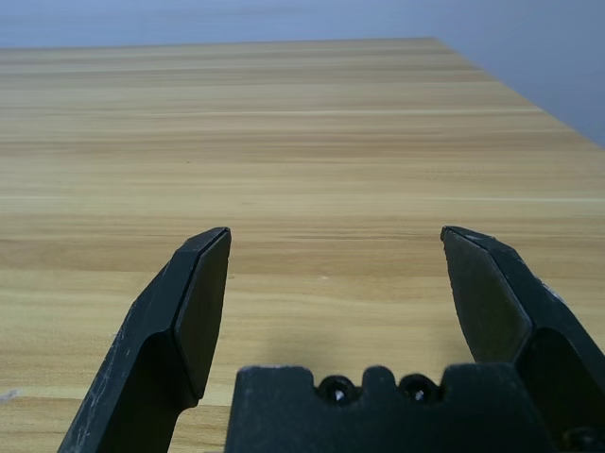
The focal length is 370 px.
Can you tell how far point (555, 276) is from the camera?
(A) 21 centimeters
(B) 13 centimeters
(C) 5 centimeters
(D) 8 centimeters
A
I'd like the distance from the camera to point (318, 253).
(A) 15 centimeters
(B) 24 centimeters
B
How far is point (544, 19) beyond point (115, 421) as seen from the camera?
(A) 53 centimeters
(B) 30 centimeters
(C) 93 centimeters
A
